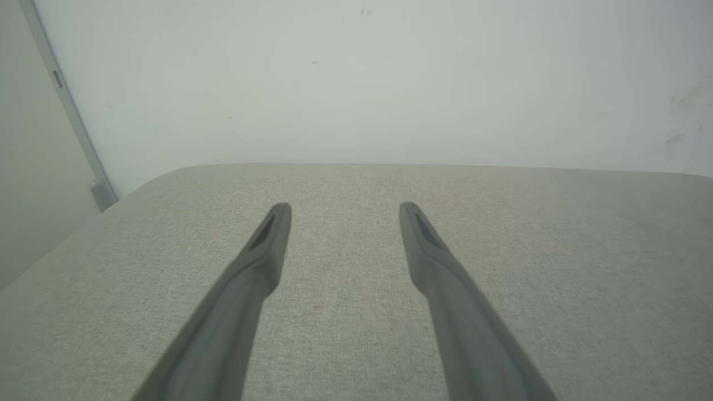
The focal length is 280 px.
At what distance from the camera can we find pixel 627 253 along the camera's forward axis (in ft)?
0.93

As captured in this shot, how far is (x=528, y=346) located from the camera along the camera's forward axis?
20.8 cm

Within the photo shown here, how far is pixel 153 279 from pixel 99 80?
65.7cm

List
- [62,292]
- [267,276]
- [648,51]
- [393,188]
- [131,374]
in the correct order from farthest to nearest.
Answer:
[648,51]
[393,188]
[62,292]
[131,374]
[267,276]

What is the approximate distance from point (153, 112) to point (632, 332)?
908 millimetres

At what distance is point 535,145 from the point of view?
2.111 ft

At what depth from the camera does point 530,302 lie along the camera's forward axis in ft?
0.78

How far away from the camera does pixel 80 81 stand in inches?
24.29

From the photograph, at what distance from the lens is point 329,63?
0.57m

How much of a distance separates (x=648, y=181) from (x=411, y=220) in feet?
1.95

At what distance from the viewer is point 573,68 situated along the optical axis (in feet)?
1.81

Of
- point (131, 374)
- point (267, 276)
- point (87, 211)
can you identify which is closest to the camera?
point (267, 276)

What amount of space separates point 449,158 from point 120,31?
2.627ft

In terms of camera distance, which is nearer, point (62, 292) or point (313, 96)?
point (62, 292)

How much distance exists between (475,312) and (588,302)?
0.26 metres

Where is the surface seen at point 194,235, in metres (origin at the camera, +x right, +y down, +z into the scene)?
(-0.188, 0.041, 0.316)

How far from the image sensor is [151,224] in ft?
1.12

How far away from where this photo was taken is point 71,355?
0.662 feet

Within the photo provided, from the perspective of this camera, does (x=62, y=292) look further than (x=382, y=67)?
No

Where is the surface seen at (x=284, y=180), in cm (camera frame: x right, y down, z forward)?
(-11.5, -3.2, 43.7)

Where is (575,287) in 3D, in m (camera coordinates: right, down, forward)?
(0.203, 0.080, 0.249)

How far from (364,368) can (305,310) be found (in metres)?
0.07

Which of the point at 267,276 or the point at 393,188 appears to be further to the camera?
the point at 393,188
